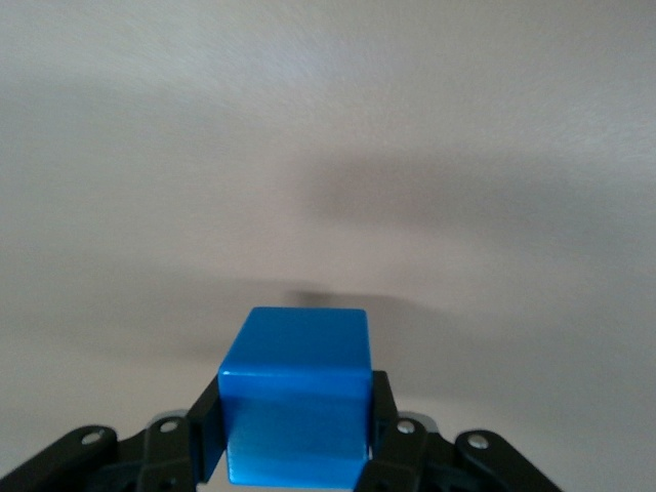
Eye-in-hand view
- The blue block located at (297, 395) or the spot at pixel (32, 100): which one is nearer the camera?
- The blue block located at (297, 395).
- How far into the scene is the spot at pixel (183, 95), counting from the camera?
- Roughly 176 mm.
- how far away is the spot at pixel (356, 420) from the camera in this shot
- Roughly 127 mm.
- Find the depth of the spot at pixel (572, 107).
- Roughly 163 mm.
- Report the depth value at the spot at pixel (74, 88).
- Roughly 179 mm.
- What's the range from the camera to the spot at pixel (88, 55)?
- Roughly 175 mm.
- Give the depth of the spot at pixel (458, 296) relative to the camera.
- Roughly 192 mm.
